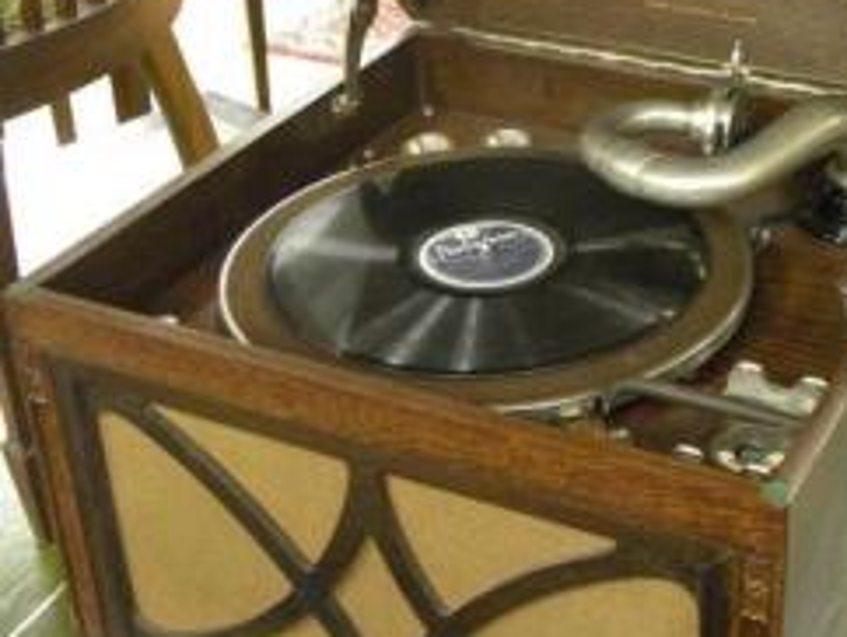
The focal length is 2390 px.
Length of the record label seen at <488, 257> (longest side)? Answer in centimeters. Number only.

8.1

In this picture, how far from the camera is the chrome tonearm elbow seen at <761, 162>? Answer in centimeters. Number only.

134.9

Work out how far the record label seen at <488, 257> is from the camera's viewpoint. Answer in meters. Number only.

1.385

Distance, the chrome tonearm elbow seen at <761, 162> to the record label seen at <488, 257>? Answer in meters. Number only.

0.168

